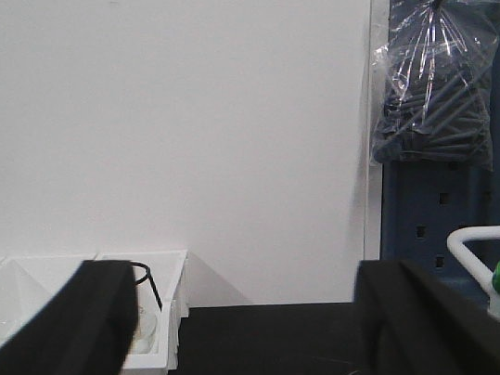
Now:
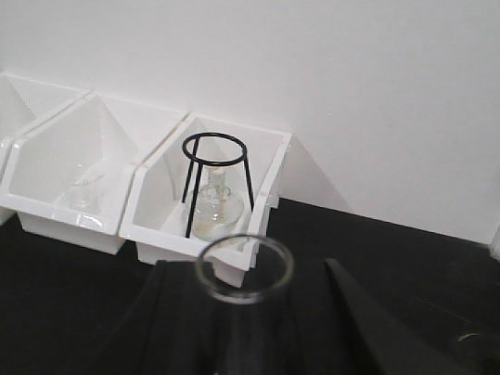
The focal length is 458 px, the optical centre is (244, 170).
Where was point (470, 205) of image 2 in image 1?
[337, 272]
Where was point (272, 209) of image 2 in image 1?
[183, 318]
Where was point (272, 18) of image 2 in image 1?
[149, 165]
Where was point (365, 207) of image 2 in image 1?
[262, 296]
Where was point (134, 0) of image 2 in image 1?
[35, 174]
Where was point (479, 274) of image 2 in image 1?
[357, 324]
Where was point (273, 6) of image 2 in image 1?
[148, 156]
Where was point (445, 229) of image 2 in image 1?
[327, 297]
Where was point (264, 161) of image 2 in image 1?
[167, 276]
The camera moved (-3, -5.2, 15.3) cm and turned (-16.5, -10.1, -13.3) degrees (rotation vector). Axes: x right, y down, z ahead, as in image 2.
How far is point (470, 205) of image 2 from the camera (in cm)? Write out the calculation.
Match in image 1: (337, 272)
Lens distortion: small
Without the rotation = (337, 272) rotated by (16.5, 10.1, 13.3) degrees = (409, 169)
Disparity in x = 409 - 470 = -61 px
Pixels from centre = 409 - 244 = 165 px
Depth = (focal length * move right - pixels from centre * move ahead) / disparity = (458 * (-3) - 165 * 15.3) / (-61) = (-1374 - 2524.5) / (-61) = -3898.5 / (-61) = 63.9 cm
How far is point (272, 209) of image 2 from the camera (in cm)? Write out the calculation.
Match in image 1: (183, 318)
Lens distortion: small
Without the rotation = (183, 318) rotated by (16.5, 10.1, 13.3) degrees = (249, 174)
Disparity in y = 174 - 209 = -35 px
Pixels from centre = 174 - 170 = 4 px
Depth = (focal length * move down - pixels from centre * move ahead) / disparity = (458 * (-5.2) - 4 * 15.3) / (-35) = (-2381.6 - 61.2) / (-35) = -2442.8 / (-35) = 69.8 cm
